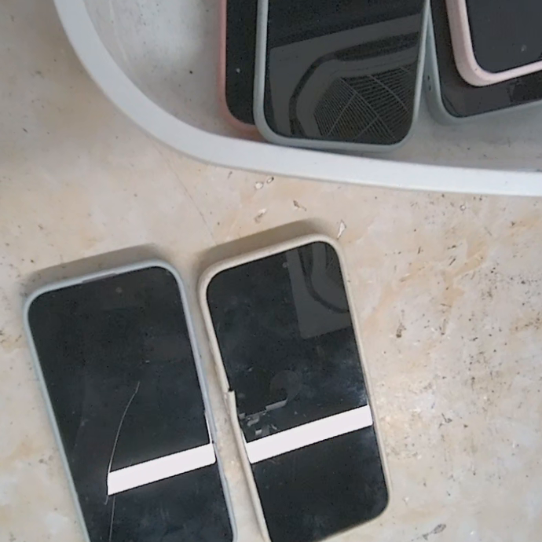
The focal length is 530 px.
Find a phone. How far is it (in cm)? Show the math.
Pixel: (111, 323)
Opposite edges: (59, 444), (207, 406)
Span in pixels = √((207 − 59)² + (444 − 406)²) = 153 px
Real span ≈ 7.1 cm
Depth = focal length × real span / span in pixels = 530 × 7.1 / 153 = 24.6 cm
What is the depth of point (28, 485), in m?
0.25
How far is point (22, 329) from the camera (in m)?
0.24
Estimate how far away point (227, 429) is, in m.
0.27
